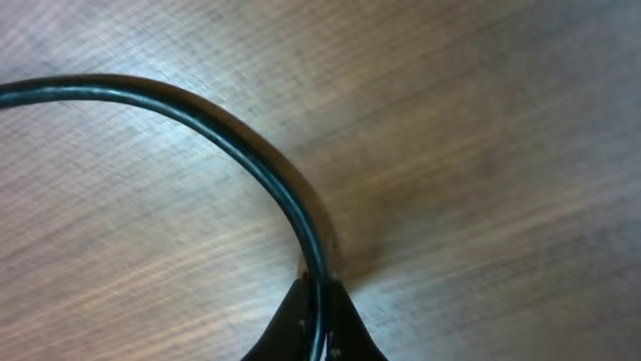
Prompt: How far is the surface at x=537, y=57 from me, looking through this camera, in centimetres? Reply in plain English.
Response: As far as I can tell, the surface at x=537, y=57 is 7.2cm from the camera.

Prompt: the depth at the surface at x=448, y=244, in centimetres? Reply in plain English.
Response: As far as I can tell, the surface at x=448, y=244 is 9.1cm from the camera.

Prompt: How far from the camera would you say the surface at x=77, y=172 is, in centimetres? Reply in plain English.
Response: The estimated depth of the surface at x=77, y=172 from the camera is 9.2cm.

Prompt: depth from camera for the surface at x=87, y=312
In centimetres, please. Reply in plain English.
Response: The distance between the lens and the surface at x=87, y=312 is 11.1cm.

